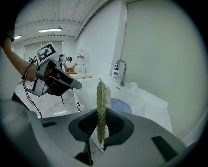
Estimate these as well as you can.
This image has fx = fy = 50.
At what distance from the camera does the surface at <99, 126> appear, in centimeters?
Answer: roughly 8.0cm
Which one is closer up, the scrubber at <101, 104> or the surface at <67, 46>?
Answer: the scrubber at <101, 104>
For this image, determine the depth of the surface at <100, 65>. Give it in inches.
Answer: roughly 33.6in
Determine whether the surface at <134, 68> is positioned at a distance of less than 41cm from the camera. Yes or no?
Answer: no
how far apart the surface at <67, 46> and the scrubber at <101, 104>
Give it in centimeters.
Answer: roughly 405.1cm
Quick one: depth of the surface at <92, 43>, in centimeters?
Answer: roughly 96.7cm
